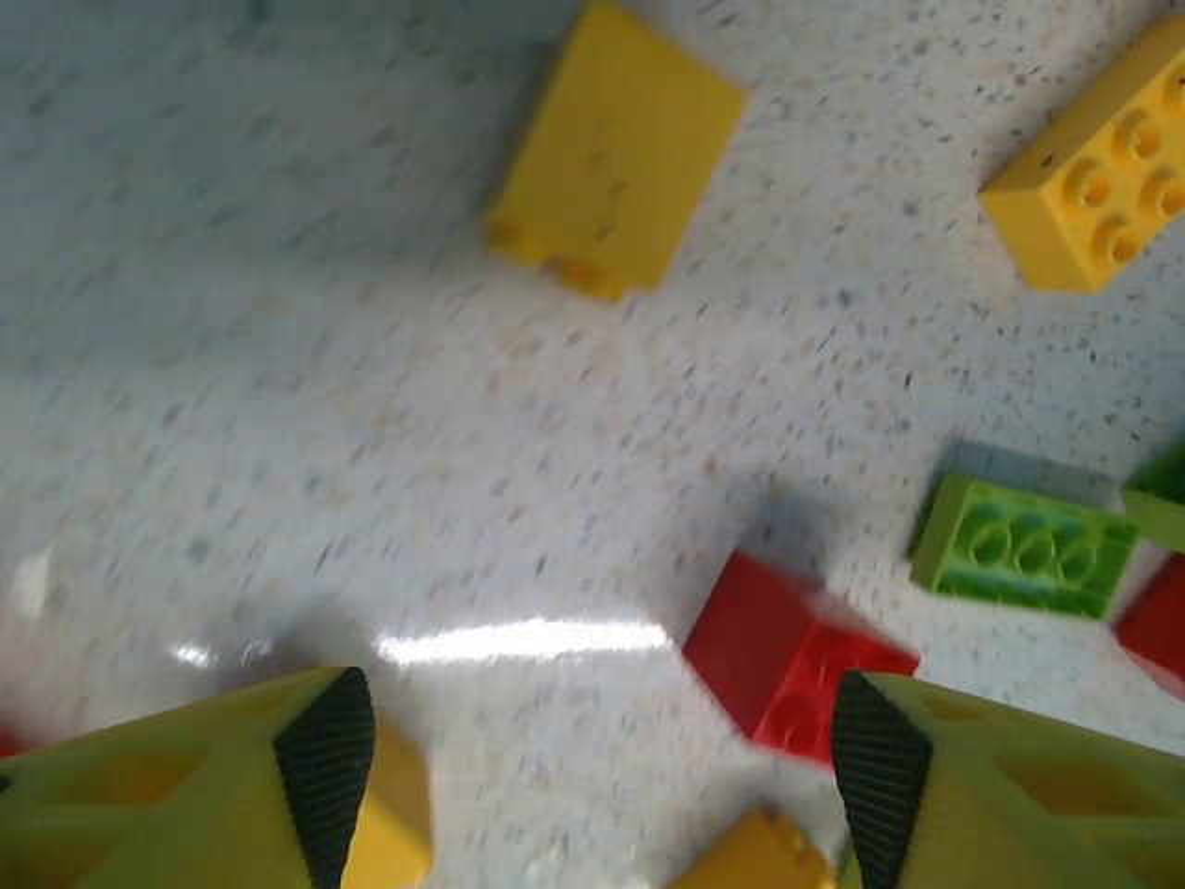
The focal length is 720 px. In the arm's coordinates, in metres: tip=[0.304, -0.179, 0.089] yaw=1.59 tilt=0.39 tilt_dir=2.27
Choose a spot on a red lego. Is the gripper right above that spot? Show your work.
Red lego: pixel (797, 649)
Where the gripper would land: (503, 520)
Gap right in the picture ≈ 0.055 m
Gap up in the picture ≈ -0.021 m
Picture right, in the arm's axes = (cos(yaw), sin(yaw)) = (cos(1.59), sin(1.59)) = (-0.019, 1.000)
Picture up, in the arm's axes = (-sin(yaw), cos(yaw)) = (-1.000, -0.019)
Move = gap right × picture right + gap up × picture up = 0.055 × (-0.019, 1.000) + (-0.021) × (-1.000, -0.019) = (0.020, 0.055) m
New position = tip + move = (0.304, -0.179) + (0.020, 0.055) = (0.324, -0.124) m
Length of the move = √(0.020² + 0.055²) = 0.059 m
Lined up (within 0.02 m)? 0.059 ≥ 0.02, so no
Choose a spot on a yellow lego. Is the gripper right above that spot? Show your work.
Yellow lego: pixel (621, 147)
Where the gripper would land: (503, 520)
Gap right in the picture ≈ 0.016 m
Gap up in the picture ≈ 0.076 m
Picture right, in the arm's axes = (cos(yaw), sin(yaw)) = (cos(1.59), sin(1.59)) = (-0.019, 1.000)
Picture up, in the arm's axes = (-sin(yaw), cos(yaw)) = (-1.000, -0.019)
Move = gap right × picture right + gap up × picture up = 0.016 × (-0.019, 1.000) + 0.076 × (-1.000, -0.019) = (-0.076, 0.015) m
New position = tip + move = (0.304, -0.179) + (-0.076, 0.015) = (0.228, -0.164) m
Length of the move = √((-0.076)² + 0.015²) = 0.077 m
Lined up (within 0.02 m)? 0.077 ≥ 0.02, so no
